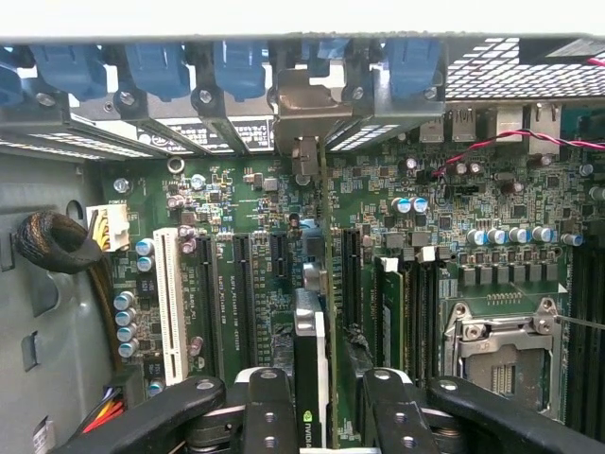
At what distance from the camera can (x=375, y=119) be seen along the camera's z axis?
0.110 metres

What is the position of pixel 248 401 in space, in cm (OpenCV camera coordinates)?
(-1.3, 4.2, 9.2)

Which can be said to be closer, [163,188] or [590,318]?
[163,188]

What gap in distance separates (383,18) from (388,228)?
0.168 metres

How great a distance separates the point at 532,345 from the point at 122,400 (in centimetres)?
24.5

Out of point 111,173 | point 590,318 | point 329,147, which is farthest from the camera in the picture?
point 590,318

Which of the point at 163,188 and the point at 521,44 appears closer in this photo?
the point at 521,44

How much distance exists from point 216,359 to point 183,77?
17.5cm

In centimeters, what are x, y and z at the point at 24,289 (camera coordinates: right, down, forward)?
(-11.6, 2.4, 15.4)

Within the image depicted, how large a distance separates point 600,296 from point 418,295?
119 millimetres

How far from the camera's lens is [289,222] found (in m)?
0.217

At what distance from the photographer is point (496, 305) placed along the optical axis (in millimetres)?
231

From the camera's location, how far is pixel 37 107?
0.099m

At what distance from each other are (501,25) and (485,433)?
0.087 metres

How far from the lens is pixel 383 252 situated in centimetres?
22.2

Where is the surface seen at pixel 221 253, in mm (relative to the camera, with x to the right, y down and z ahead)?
(-47, 13, 217)

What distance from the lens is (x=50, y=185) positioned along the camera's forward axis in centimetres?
17.4

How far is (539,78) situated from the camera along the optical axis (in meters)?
0.148

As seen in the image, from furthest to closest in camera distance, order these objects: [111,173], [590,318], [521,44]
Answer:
[590,318]
[111,173]
[521,44]

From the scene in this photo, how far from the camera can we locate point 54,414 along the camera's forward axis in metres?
0.170

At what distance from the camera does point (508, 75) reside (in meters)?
0.142

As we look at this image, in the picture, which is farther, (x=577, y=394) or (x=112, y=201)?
(x=577, y=394)

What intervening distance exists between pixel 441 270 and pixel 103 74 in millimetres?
200
